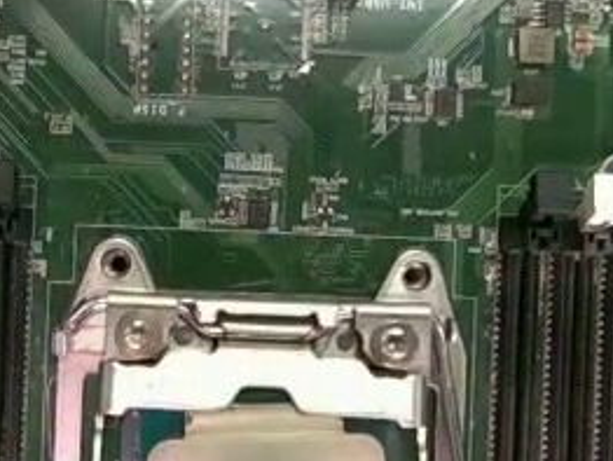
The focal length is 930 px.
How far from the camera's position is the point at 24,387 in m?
0.165

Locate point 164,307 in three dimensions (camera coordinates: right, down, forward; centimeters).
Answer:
(-2.5, 1.4, 16.5)

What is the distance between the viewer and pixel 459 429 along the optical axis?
0.175m

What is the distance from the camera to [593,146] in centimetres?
18.3

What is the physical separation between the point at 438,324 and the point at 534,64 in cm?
5.2

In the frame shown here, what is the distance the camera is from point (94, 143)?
0.558 feet

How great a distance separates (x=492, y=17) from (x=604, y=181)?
0.040 m

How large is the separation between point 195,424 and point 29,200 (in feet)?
0.168

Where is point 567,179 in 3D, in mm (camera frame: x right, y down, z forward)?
(43, -9, 161)

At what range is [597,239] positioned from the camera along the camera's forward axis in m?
0.173

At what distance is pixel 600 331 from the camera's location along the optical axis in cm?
17.7

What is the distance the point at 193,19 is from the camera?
173 millimetres

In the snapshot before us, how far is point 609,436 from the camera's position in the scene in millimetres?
176

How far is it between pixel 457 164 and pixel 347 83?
26mm

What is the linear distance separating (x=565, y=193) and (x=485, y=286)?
0.084ft

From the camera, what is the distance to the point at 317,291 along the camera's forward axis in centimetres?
17.4

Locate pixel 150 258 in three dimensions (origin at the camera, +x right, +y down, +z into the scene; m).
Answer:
(-0.029, 0.005, 0.171)
